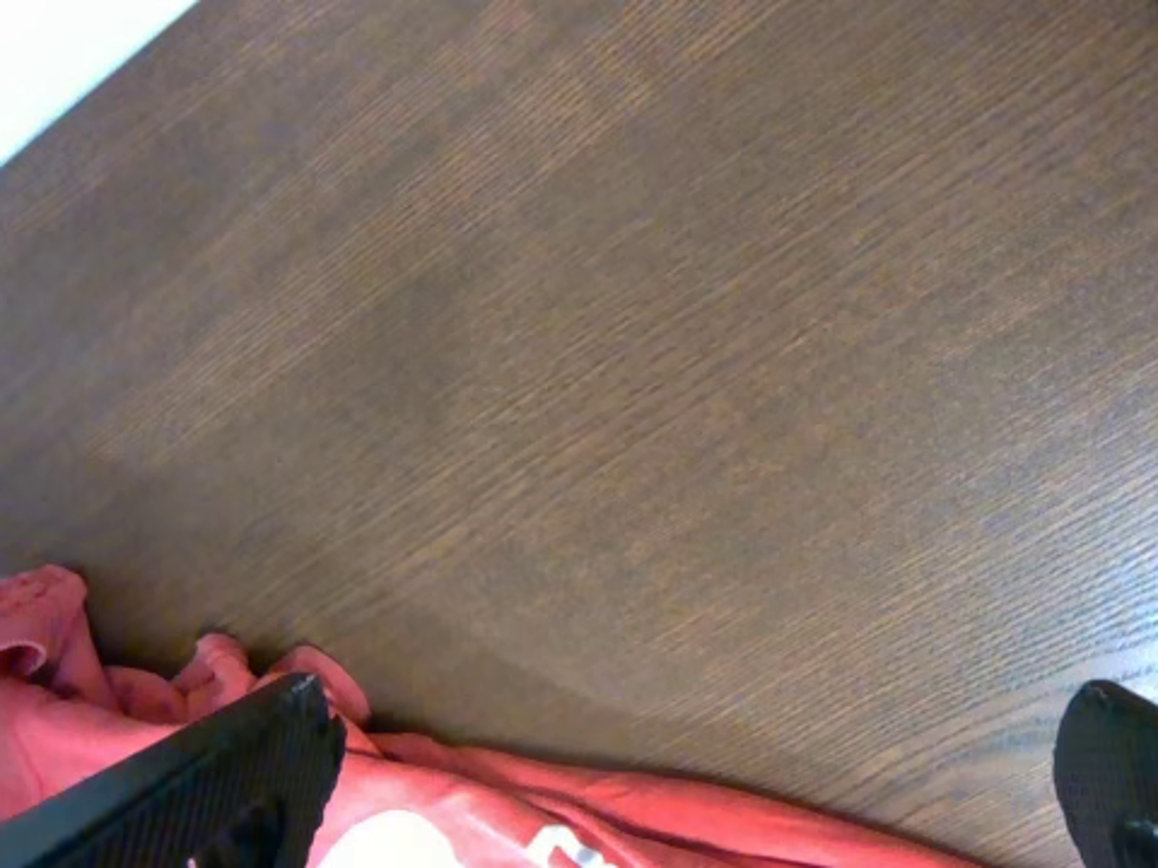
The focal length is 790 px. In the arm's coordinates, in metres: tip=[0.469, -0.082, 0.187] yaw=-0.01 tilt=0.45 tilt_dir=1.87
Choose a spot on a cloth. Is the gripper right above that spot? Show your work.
Cloth: at (44, 712)
Where the gripper would land: (776, 527)
Offset right in the image ≈ -0.265 m
Offset up in the image ≈ -0.070 m
Image right, in the arm's axes = (cos(yaw), sin(yaw)) = (cos(-0.01), sin(-0.01)) = (1.000, -0.010)
Image up, in the arm's axes = (-sin(yaw), cos(yaw)) = (0.010, 1.000)
Move = offset right × image right + offset up × image up = -0.265 × (1.000, -0.010) + (-0.070) × (0.010, 1.000) = (-0.266, -0.067) m
New position = tip + move = (0.469, -0.082) + (-0.266, -0.067) = (0.203, -0.149) m
Distance to move = √((-0.266)² + (-0.067)²) = 0.274 m
Lined up (within 0.02 m)? 0.274 ≥ 0.02, so no
